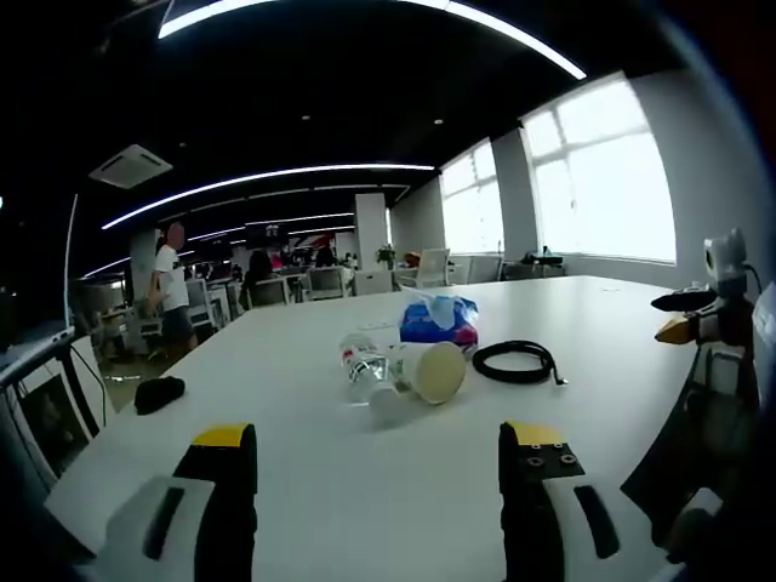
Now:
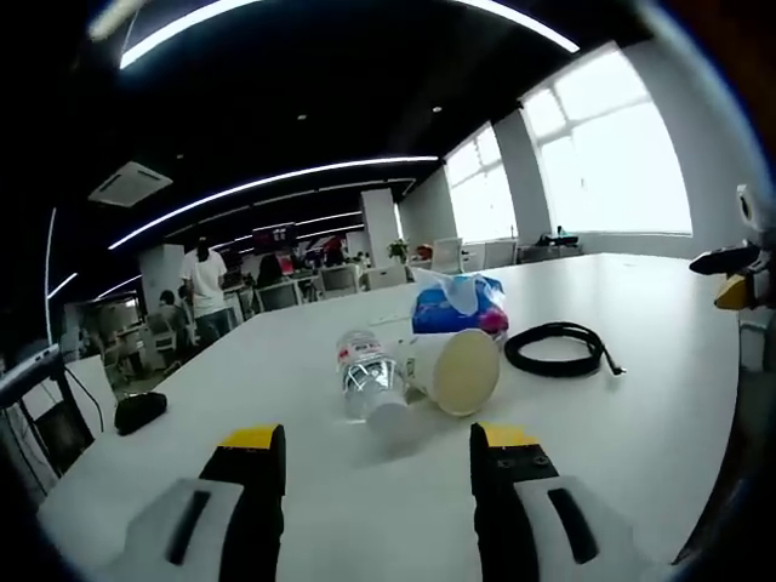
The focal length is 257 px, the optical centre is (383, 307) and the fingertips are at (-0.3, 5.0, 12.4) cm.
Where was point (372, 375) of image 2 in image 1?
[372, 370]
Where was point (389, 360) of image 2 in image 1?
[385, 360]
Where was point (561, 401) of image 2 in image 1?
[512, 401]
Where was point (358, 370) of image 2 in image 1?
[362, 366]
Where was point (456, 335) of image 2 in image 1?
[434, 345]
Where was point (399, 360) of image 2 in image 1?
[391, 361]
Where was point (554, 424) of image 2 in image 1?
[503, 415]
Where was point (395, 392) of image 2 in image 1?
[389, 382]
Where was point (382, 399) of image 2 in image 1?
[380, 386]
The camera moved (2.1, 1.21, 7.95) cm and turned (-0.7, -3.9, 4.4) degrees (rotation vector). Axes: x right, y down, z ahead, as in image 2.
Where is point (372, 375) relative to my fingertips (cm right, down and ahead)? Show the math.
Match in image 1: (372, 370)
Lens distortion: small
Without the rotation = (372, 370) rotated by (0.7, 3.9, -4.4) degrees = (394, 367)
Disparity in x = 394 - 372 = 22 px
Pixels from centre = 394 - 383 = 11 px
Depth = (focal length × move right - pixels from centre × move ahead) / disparity = (257 × 2.1 - 11 × 7.95) / 22 = (539.7 - 87.45) / 22 = 452.25 / 22 = 20.6 cm
Right of the camera = (x - centre x) × depth / focal length = (372 - 383) × 20.6 / 257 = -0.9 cm
Down from the camera = (y - centre y) × depth / focal length = (375 - 307) × 20.6 / 257 = 5.5 cm
From the fingertips = (right, down, depth) - fingertips = (-0.9, 5.5, 20.6) - (-0.3, 5.0, 12.4) = (-0.6, 0.5, 8.2) cm
Is that point where the fingertips would close? no
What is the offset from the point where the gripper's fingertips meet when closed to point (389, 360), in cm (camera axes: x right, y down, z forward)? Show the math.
Match in image 1: (385, 360)
Lens distortion: small
Without the rotation = (385, 360) rotated by (0.7, 3.9, -4.4) degrees = (406, 356)
Disparity in x = 406 - 389 = 17 px
Pixels from centre = 406 - 383 = 23 px
Depth = (focal length × move right - pixels from centre × move ahead) / disparity = (257 × 2.1 - 23 × 7.95) / 17 = (539.7 - 182.85) / 17 = 356.85 / 17 = 21.0 cm
Right of the camera = (x - centre x) × depth / focal length = (389 - 383) × 21.0 / 257 = 0.5 cm
Down from the camera = (y - centre y) × depth / focal length = (360 - 307) × 21.0 / 257 = 4.3 cm
From the fingertips = (right, down, depth) - fingertips = (0.5, 4.3, 21.0) - (-0.3, 5.0, 12.4) = (0.8, -0.7, 8.6) cm
Is that point where the fingertips would close? no
